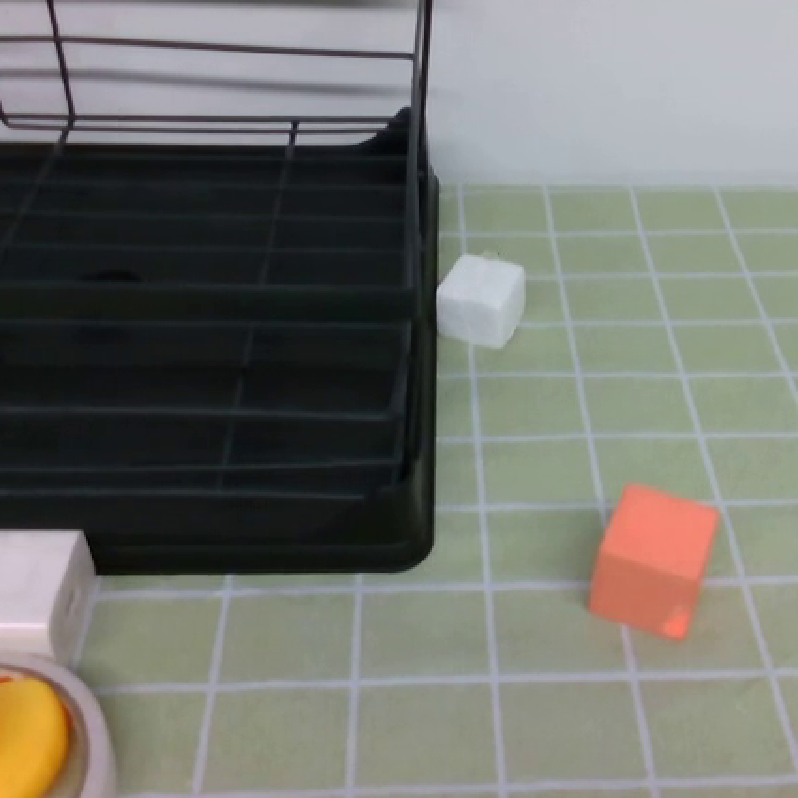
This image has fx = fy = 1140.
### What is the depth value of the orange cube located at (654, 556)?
15.2 in.

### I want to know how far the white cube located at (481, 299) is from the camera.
20.3 in.

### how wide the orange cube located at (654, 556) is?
1.4 in.

